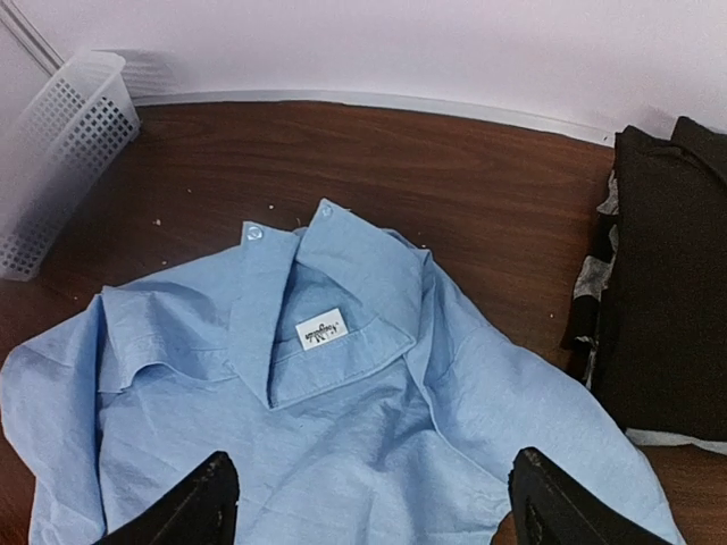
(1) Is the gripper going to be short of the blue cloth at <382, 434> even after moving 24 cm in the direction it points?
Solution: No.
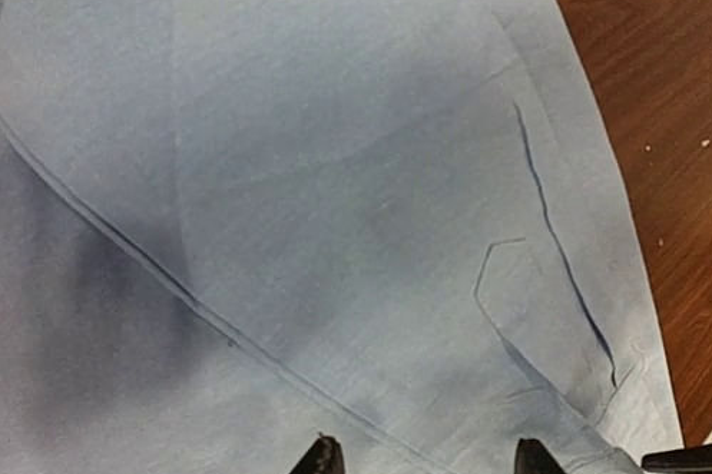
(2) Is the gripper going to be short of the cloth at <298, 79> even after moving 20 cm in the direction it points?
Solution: No.
